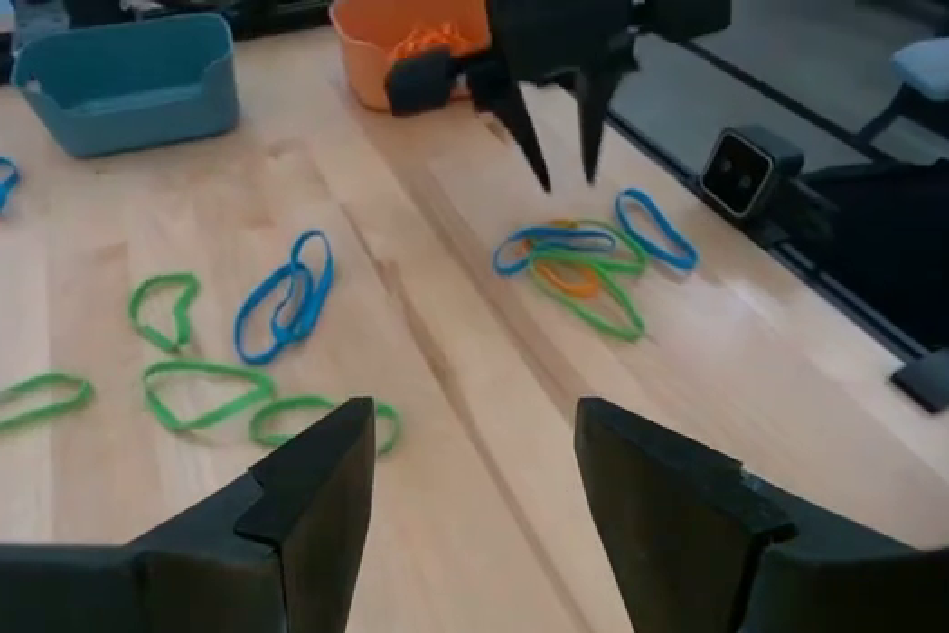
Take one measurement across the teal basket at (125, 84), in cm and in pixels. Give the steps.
Real size ≈ 14.2 cm
Edges: (28, 100), (234, 73)
Size in pixels = √((234 − 28)² + (100 − 73)²) = 208 px
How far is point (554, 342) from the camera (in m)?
0.32
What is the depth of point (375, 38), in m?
0.52
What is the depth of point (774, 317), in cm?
33.0
